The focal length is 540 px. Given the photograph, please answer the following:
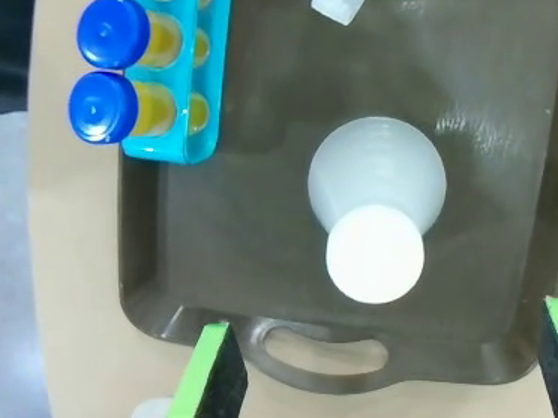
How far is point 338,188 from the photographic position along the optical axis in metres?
0.259

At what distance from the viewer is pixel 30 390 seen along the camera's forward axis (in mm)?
1636

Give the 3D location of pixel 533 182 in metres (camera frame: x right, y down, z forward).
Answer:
(0.161, -0.016, 0.320)

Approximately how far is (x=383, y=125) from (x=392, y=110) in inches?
0.82

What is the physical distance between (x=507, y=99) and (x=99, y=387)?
38.4 centimetres

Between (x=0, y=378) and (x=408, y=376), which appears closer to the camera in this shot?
(x=408, y=376)

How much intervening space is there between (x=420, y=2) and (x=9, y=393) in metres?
1.870

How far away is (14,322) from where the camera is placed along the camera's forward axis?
157.4cm

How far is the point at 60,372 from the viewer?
433 mm

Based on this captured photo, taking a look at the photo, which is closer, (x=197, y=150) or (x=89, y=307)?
(x=197, y=150)

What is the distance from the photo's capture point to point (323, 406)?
1.295 ft

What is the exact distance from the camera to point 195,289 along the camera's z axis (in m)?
0.383

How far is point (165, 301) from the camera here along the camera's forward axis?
0.384 metres

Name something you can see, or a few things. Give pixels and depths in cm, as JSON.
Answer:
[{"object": "conical flask", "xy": [377, 207], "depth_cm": 21.0}, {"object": "dark tray", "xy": [554, 120], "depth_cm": 30.6}]

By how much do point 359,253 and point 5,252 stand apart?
1.568 meters

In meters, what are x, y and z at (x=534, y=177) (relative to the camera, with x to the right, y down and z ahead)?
(0.162, -0.019, 0.319)

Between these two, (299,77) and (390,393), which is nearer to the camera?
(299,77)

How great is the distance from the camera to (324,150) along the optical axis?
1.018 ft
